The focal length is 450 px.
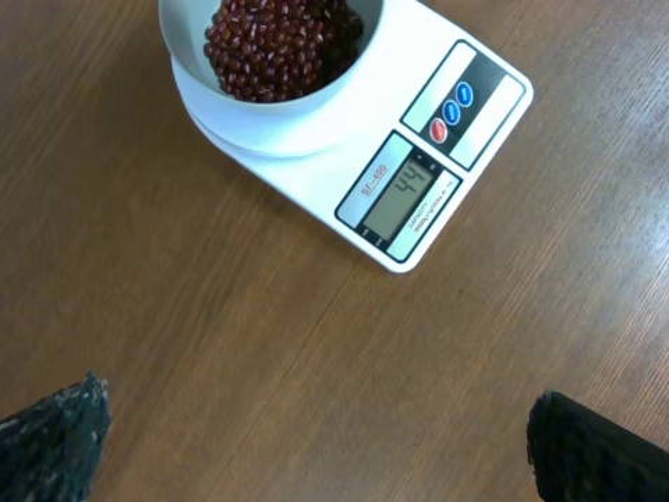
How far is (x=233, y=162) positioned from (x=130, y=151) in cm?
7.7

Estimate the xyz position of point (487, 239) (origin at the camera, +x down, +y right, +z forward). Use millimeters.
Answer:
(-8, 101, 303)

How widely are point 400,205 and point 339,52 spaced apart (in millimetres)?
100

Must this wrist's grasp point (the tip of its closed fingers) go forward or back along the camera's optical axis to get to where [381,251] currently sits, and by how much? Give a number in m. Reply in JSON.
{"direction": "forward", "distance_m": 0.193}

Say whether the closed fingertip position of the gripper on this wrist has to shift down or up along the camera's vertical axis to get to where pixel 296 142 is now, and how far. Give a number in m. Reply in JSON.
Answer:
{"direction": "up", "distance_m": 0.100}

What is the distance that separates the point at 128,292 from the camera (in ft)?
1.030

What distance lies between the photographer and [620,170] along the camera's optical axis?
301mm

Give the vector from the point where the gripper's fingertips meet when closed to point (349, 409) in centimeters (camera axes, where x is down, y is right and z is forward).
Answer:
(7.1, 1.2, 20.4)

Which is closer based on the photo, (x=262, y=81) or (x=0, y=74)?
(x=262, y=81)

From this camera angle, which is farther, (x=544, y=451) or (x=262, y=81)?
(x=262, y=81)

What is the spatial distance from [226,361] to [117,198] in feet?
0.459

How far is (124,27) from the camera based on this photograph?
0.330 metres

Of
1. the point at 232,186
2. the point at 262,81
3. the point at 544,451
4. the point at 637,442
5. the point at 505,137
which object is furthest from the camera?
the point at 232,186

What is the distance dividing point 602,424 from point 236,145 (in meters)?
0.243

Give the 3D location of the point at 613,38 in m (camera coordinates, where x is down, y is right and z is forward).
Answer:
(-0.144, 0.190, 0.308)

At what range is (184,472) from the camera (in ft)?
0.989

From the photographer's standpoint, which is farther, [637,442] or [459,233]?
[459,233]

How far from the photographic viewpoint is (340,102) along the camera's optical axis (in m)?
0.274

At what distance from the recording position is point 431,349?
29.9 cm

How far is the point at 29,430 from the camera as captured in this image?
70mm

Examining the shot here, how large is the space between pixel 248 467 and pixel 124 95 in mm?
277

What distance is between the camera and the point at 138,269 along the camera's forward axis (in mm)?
315

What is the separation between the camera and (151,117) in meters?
0.323

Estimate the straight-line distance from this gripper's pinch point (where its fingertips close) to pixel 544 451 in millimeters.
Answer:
48

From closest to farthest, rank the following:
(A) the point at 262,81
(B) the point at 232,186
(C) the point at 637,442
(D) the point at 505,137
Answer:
(C) the point at 637,442 → (A) the point at 262,81 → (D) the point at 505,137 → (B) the point at 232,186

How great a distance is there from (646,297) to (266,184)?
261 millimetres

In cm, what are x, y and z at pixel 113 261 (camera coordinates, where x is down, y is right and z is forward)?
(0.7, -15.6, 31.6)
